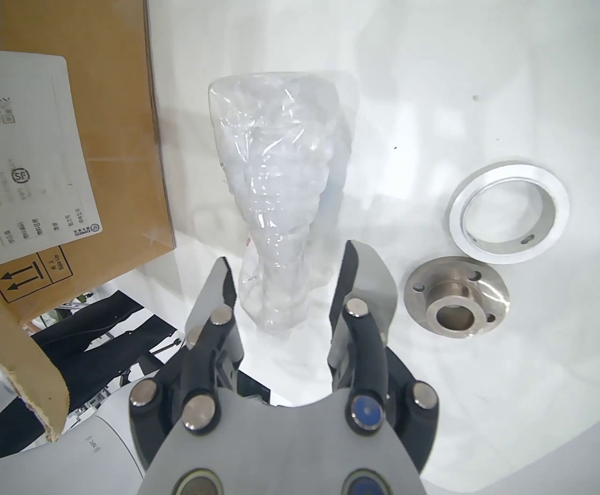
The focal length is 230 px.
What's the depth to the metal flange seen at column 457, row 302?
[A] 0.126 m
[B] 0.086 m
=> A
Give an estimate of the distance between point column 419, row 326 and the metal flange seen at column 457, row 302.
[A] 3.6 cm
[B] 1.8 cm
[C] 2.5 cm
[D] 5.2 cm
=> D
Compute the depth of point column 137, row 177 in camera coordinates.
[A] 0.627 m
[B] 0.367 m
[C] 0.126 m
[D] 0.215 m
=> D
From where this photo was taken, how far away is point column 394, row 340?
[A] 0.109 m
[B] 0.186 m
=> B
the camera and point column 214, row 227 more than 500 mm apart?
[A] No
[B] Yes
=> A
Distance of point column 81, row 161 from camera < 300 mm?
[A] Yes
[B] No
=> A
